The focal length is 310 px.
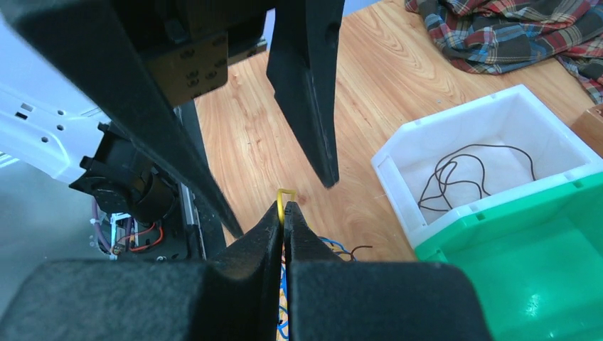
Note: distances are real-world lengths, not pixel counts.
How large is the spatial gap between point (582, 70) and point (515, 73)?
0.07 metres

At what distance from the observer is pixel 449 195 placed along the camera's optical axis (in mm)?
367

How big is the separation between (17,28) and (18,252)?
581 mm

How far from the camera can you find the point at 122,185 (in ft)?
1.10

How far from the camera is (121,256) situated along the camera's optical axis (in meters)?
0.42

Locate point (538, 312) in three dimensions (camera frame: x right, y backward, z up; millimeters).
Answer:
(228, -288, -137)

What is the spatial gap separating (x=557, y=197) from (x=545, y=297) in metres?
0.10

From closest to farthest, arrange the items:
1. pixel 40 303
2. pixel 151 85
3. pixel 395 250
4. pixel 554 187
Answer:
pixel 40 303
pixel 151 85
pixel 554 187
pixel 395 250

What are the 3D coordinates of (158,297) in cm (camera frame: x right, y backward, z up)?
(-1.5, -3.2, -1.3)

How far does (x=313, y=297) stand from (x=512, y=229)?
14.11 inches

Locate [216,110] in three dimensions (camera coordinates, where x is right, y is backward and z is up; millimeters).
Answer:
(-147, -548, 105)

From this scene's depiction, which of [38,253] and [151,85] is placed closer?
[151,85]

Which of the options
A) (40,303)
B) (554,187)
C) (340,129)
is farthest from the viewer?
(340,129)

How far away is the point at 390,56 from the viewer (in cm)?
52.2

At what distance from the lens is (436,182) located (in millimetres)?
380

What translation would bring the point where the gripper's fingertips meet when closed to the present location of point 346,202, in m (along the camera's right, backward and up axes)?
(0.068, -0.247, -0.025)

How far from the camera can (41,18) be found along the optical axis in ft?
0.22

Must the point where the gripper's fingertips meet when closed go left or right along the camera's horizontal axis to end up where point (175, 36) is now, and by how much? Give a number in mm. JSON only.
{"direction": "left", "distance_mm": 40}

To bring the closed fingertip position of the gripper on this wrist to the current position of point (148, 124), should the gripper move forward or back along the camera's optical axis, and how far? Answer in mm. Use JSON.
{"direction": "back", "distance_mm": 48}

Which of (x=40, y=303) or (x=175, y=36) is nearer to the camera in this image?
(x=40, y=303)

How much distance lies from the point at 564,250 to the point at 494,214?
113 millimetres

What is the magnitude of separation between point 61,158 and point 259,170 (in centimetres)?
23.6

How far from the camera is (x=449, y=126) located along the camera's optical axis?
0.35 m

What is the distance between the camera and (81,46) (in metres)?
0.07

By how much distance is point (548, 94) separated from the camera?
1.355 ft

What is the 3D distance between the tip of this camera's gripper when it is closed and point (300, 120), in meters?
0.05

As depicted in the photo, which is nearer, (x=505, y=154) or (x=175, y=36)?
(x=175, y=36)
